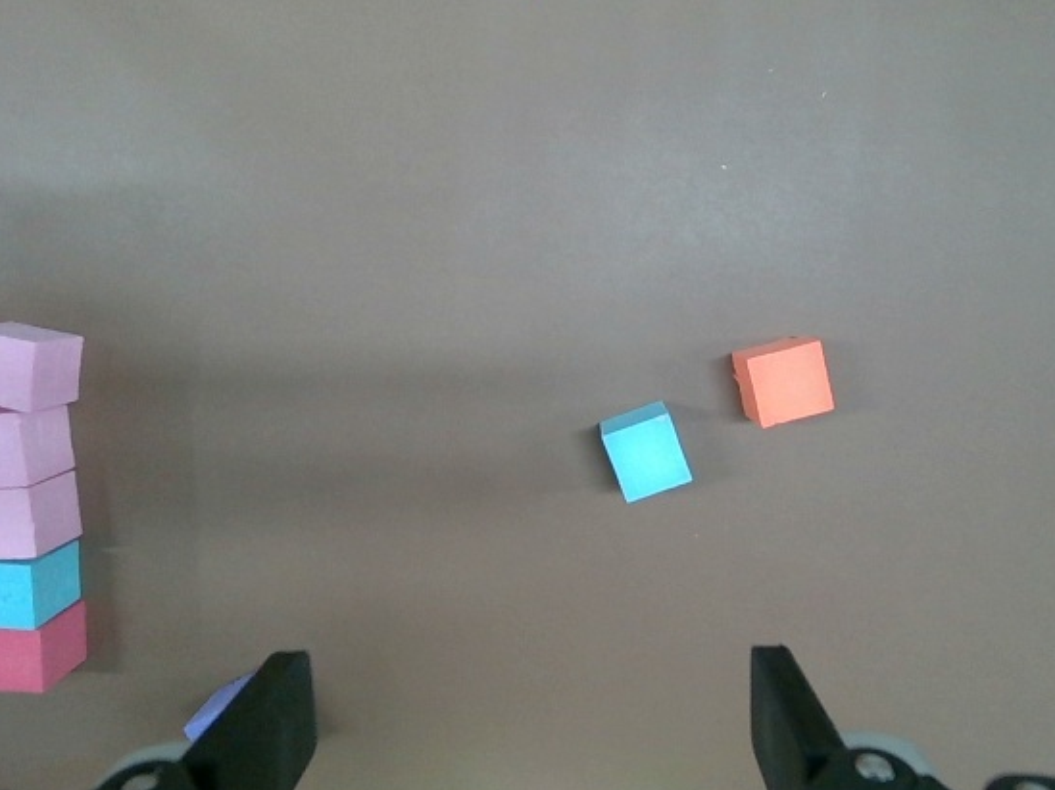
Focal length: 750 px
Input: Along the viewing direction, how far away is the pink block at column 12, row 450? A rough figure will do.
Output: 0.61 m
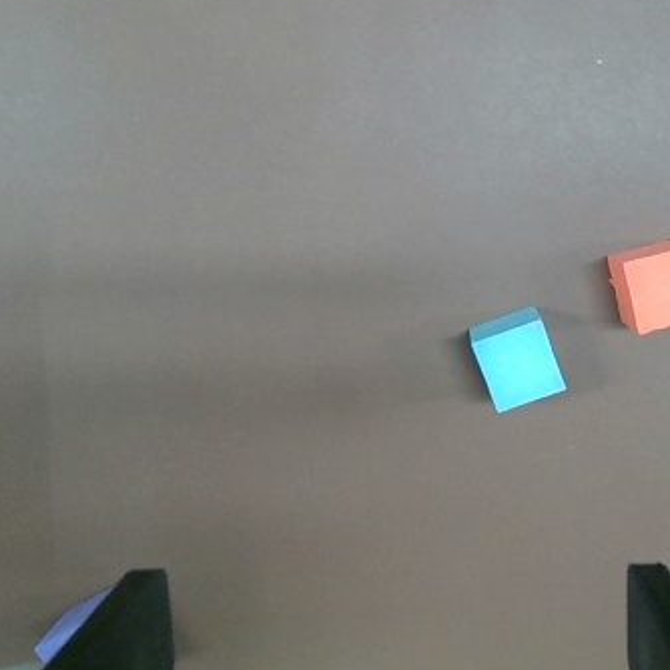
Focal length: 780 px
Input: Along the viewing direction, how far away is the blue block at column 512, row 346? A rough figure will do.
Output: 0.61 m
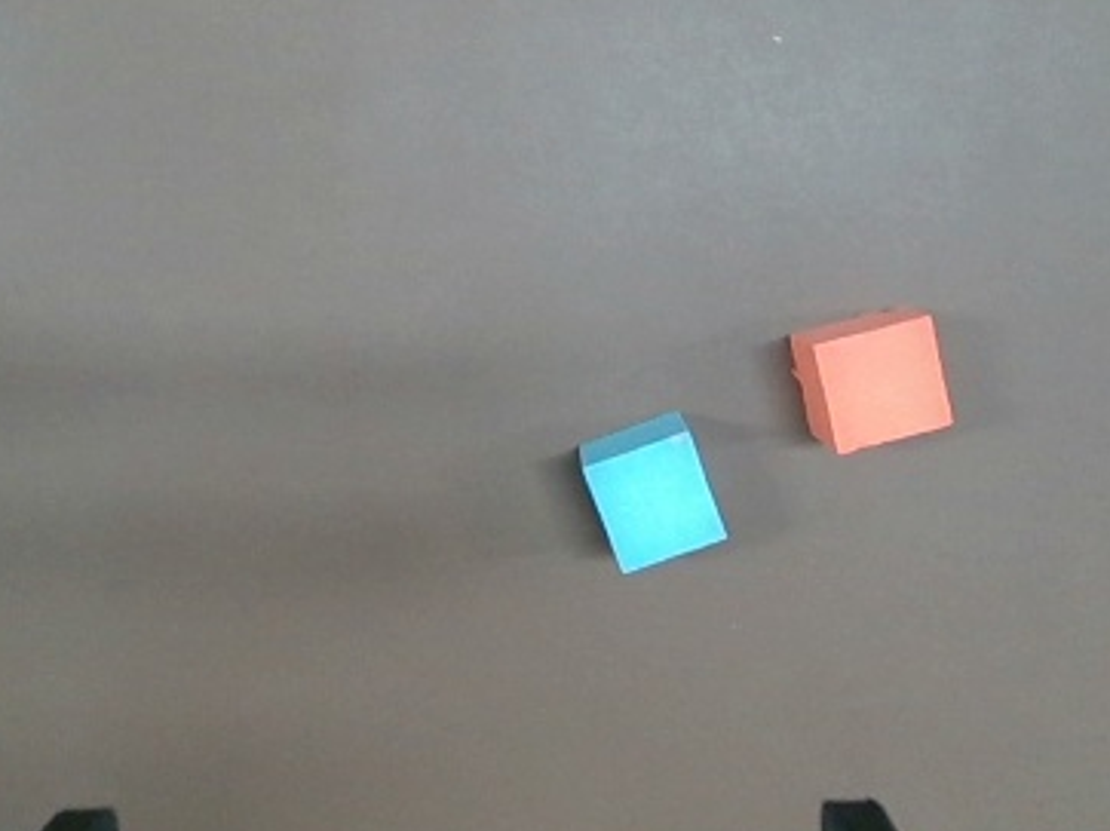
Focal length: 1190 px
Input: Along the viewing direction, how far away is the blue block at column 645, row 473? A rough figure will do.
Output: 0.61 m
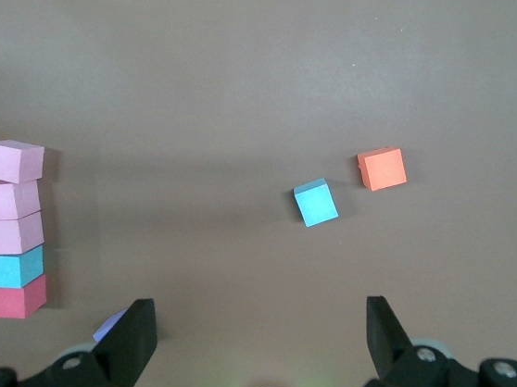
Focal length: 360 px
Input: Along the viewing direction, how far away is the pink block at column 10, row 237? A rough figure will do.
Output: 0.62 m
